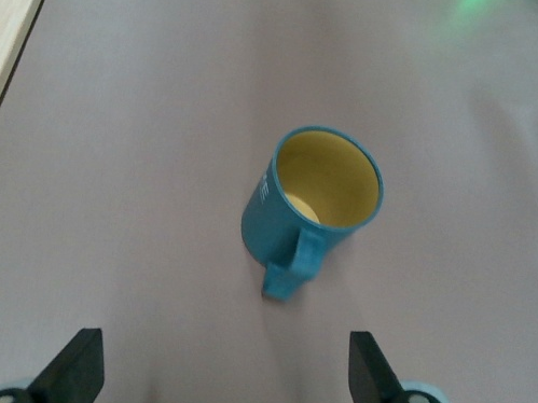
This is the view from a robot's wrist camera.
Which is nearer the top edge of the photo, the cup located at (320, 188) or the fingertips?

the cup located at (320, 188)

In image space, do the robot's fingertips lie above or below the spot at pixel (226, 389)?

above

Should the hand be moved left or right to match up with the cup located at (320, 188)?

right

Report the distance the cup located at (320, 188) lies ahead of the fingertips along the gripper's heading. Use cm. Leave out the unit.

18.6

